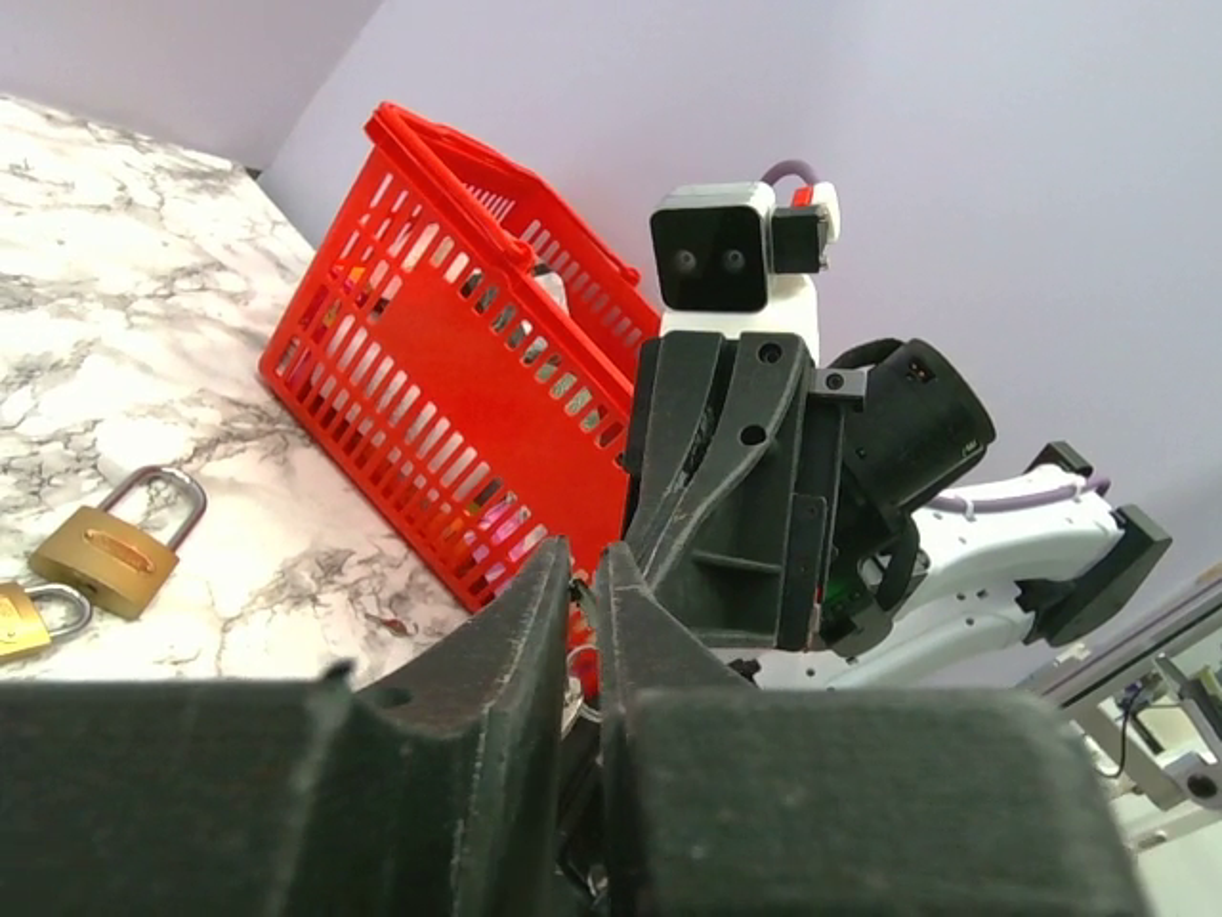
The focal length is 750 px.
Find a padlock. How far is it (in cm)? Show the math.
Location: (100, 554)
Edges: (87, 506), (173, 567)
Apparent size = √((173 - 87)² + (567 - 506)²) = 105 px
Physical size ≈ 5.3 cm
Distance = focal length · physical size / apparent size = 750 · 5.3 / 105 = 37.9 cm
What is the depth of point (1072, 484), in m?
0.47
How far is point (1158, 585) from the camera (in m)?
0.73
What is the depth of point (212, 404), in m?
0.55
